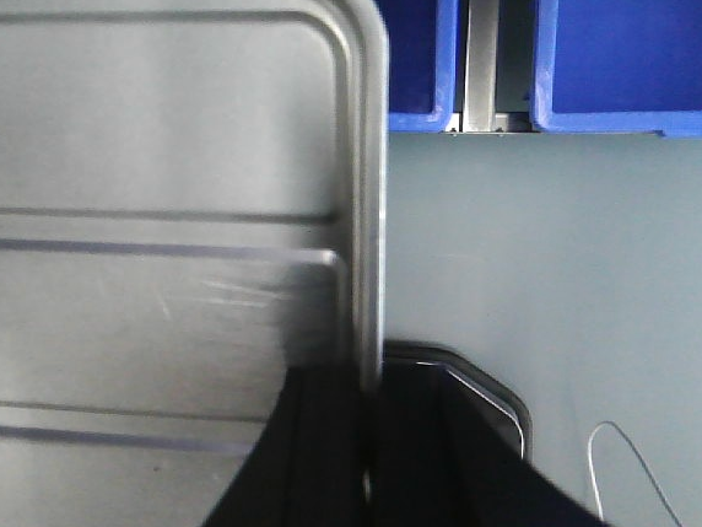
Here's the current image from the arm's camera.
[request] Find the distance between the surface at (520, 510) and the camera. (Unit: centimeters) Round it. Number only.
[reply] 7
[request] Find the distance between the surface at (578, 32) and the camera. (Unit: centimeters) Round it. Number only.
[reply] 72
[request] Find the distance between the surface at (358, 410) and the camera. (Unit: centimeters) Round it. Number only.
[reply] 10
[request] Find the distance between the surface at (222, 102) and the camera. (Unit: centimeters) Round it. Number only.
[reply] 13
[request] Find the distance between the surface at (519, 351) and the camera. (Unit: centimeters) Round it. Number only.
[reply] 94
